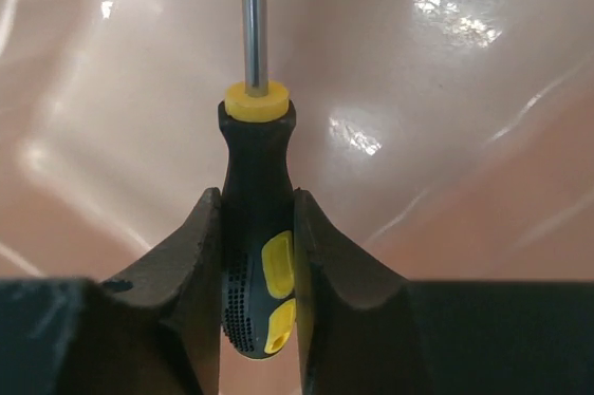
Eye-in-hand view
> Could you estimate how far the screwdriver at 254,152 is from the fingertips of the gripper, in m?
Close to 0.029 m.
